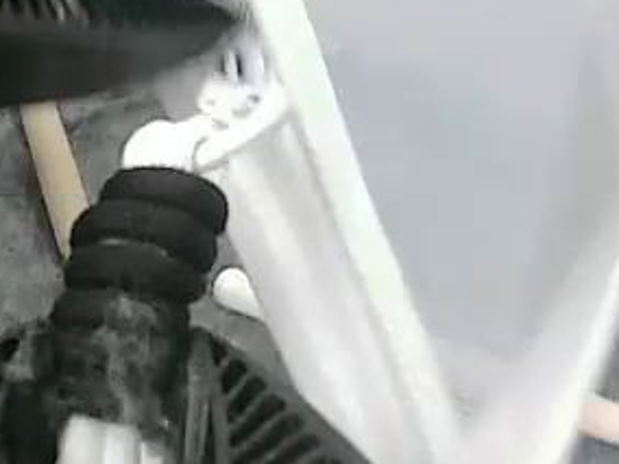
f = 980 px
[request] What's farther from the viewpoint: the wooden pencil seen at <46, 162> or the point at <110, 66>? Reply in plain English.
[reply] Given the wooden pencil seen at <46, 162> and the point at <110, 66>, the farther one from the lens is the wooden pencil seen at <46, 162>.
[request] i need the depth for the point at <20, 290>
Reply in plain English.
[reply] Relative to the camera, the point at <20, 290> sits at a depth of 26 cm.
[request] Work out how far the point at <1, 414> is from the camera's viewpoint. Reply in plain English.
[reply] The camera is separated from the point at <1, 414> by 11 cm.
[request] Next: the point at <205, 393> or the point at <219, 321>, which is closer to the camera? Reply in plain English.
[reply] Looking at the point at <205, 393> and the point at <219, 321>, the camera sits closer to the point at <205, 393>.
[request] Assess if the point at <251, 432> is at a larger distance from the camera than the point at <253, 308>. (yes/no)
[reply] No
